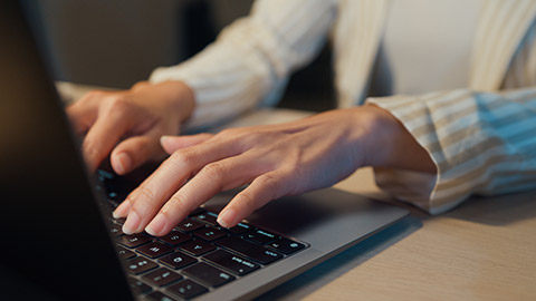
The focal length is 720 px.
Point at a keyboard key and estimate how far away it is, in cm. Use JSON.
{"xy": [249, 250], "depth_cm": 36.1}
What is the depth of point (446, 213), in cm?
43.0
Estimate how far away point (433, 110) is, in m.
0.449
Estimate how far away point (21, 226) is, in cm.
29.9
